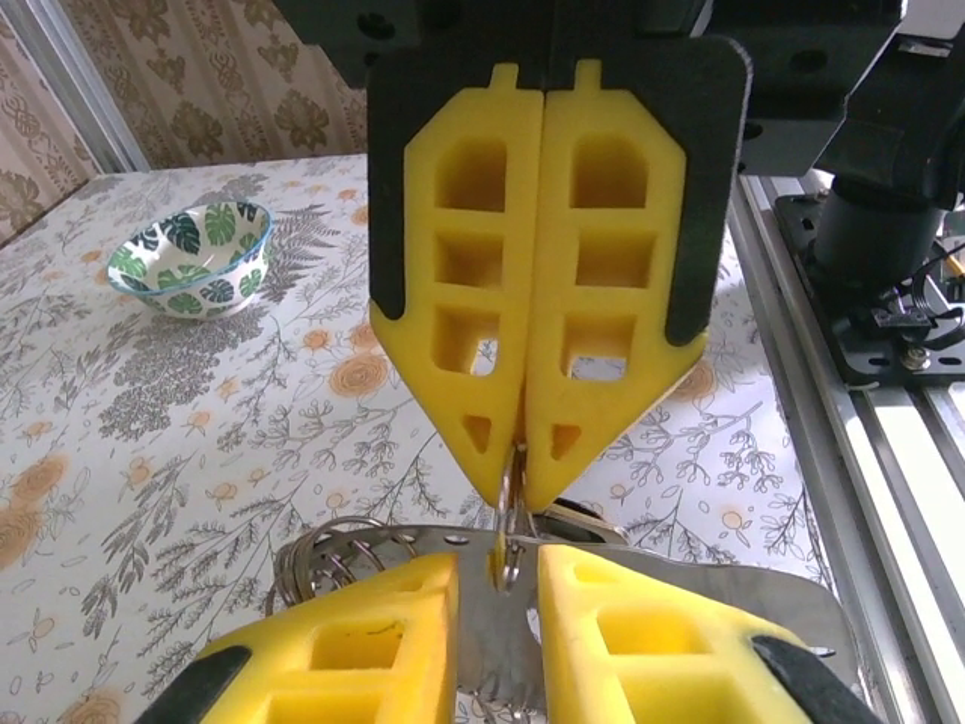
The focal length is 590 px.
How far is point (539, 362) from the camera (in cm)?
8.7
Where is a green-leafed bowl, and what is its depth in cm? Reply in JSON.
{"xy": [196, 264], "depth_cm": 48.6}
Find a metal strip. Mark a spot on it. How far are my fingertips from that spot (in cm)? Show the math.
Where the fingertips would meet: pixel (498, 577), depth ~ 9.4 cm
Metal strip: pixel (41, 26), depth ~ 63.5 cm
Ahead = object depth - fingertip depth = 63.5 - 9.4 = 54.1 cm
Right of the fingertips ~ -48.8 cm
Down from the fingertips ~ -40.1 cm
Distance = sqrt(ahead**2 + right**2 + down**2) = sqrt(54.1**2 + (-48.8)**2 + (-40.1)**2) = 83.2 cm
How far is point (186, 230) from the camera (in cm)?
48.0
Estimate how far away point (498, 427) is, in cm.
9.0
